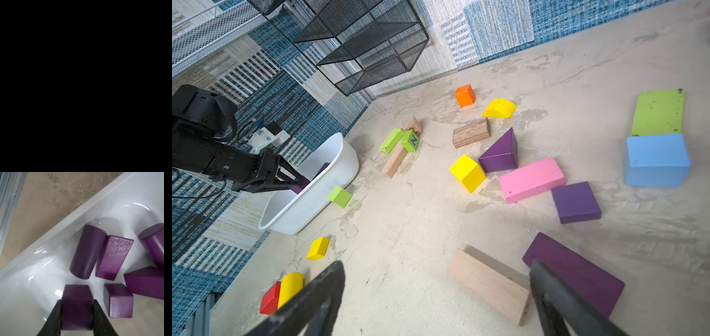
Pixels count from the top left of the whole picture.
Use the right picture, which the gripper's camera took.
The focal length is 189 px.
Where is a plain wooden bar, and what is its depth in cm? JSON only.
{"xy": [488, 286], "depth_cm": 16.7}
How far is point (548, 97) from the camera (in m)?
0.277
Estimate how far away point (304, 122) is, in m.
0.647
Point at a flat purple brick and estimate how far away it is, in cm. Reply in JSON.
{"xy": [579, 268], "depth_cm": 14.3}
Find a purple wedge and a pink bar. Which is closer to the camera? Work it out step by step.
Purple wedge: pixel (500, 154), depth ~ 22.5 cm
Pink bar: pixel (531, 178), depth ~ 20.2 cm
Compare the depths: 20.2 < 22.5
Closer: pink bar
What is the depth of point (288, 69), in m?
0.608
